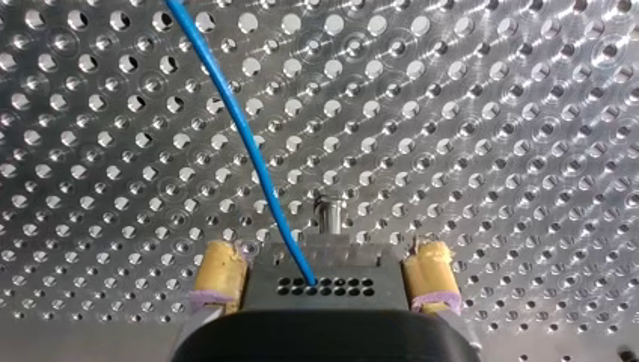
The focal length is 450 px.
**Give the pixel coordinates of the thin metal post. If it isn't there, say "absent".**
(327, 216)

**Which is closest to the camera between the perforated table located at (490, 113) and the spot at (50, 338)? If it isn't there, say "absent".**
The perforated table located at (490, 113).

